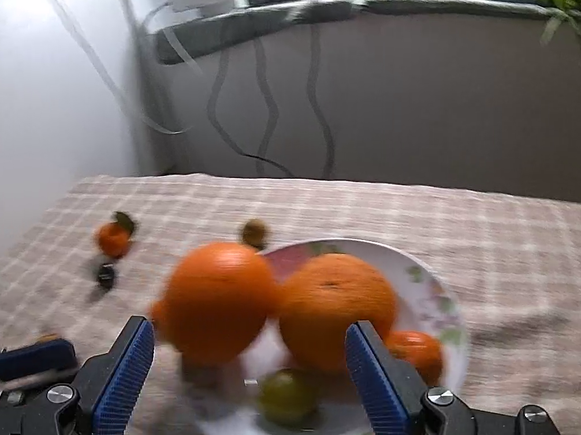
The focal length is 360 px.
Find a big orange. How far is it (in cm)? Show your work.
Pixel: (335, 292)
Endpoints: (288, 348), (379, 271)
Size in the image = √((379 − 288)² + (348 − 271)²) = 119 px
Actual size ≈ 6.8 cm
Depth = focal length × actual size / size in the image = 360 × 6.8 / 119 = 20.6 cm
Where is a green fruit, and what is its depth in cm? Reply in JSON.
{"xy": [287, 398], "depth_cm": 17.6}
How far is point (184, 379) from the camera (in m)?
0.198
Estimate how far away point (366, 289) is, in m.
0.186
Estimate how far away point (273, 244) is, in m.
0.335
